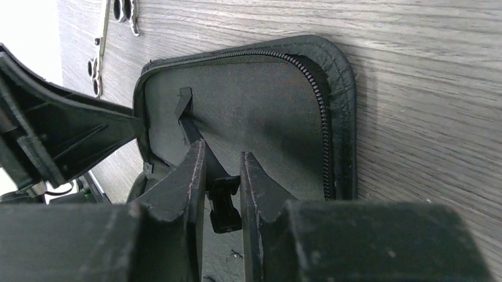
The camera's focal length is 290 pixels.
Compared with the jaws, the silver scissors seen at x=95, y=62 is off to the left.
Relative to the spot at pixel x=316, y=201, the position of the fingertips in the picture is higher.
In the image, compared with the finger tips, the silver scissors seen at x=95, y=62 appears higher.
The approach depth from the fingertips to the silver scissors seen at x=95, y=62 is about 227 millimeters.
